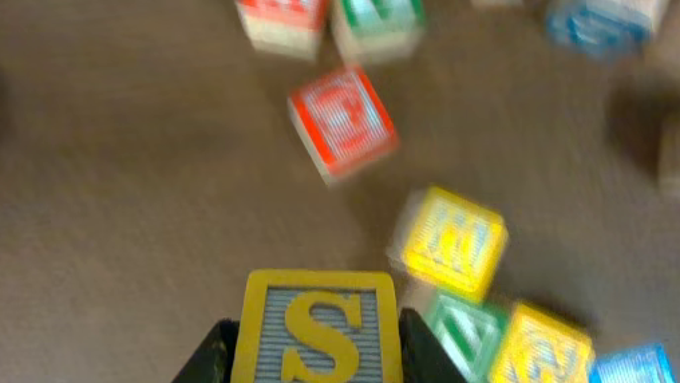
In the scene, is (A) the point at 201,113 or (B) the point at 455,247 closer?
(B) the point at 455,247

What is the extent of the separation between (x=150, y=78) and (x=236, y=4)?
5.2 centimetres

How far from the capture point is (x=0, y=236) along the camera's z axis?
0.18 meters

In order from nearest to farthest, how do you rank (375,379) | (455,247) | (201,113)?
1. (375,379)
2. (455,247)
3. (201,113)

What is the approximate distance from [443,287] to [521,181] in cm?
6.9

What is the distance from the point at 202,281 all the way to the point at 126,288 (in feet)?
0.11

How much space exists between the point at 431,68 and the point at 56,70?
170 millimetres

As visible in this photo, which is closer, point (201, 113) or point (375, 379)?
point (375, 379)

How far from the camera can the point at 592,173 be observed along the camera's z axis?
20.1 cm

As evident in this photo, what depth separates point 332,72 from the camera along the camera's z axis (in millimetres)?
196

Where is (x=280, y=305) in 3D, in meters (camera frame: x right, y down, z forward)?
(-0.012, 0.023, 0.085)

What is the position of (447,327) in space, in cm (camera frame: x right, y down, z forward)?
(3.8, 4.9, 16.0)

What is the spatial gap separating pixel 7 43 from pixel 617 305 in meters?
0.30

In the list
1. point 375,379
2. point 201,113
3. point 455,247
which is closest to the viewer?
point 375,379

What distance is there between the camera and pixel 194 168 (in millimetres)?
187

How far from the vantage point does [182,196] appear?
7.31 inches

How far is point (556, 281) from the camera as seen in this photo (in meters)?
0.20

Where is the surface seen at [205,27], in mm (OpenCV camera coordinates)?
(-62, -75, 194)

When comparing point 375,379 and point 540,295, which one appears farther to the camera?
point 540,295

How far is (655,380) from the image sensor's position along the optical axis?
16.4cm

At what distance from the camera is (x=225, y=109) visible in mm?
191

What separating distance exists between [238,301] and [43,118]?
12.0 centimetres

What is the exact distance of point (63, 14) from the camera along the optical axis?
0.620 ft
